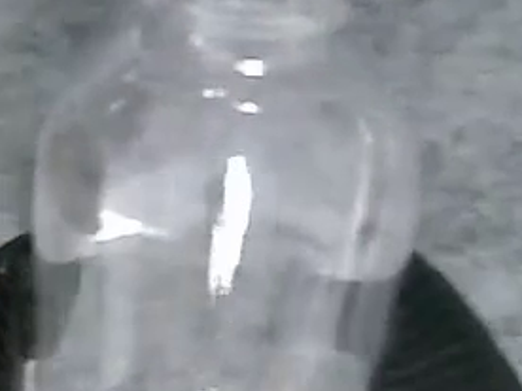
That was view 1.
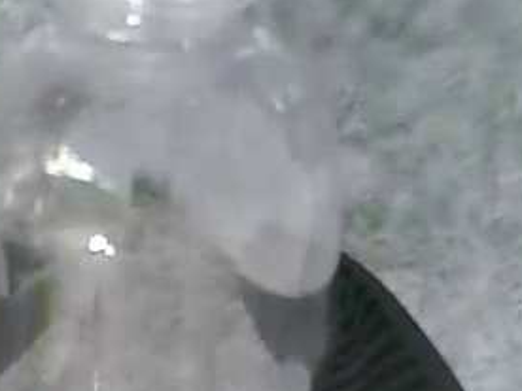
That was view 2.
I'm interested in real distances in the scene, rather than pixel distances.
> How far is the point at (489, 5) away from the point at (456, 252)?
3.6 centimeters
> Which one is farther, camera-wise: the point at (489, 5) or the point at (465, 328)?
the point at (465, 328)
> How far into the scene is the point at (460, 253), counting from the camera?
12.6 centimeters
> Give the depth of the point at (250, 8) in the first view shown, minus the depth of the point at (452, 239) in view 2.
-2.5 centimeters
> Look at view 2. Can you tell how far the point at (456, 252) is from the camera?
12.6 centimeters
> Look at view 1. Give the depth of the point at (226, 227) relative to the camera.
11.6 centimeters
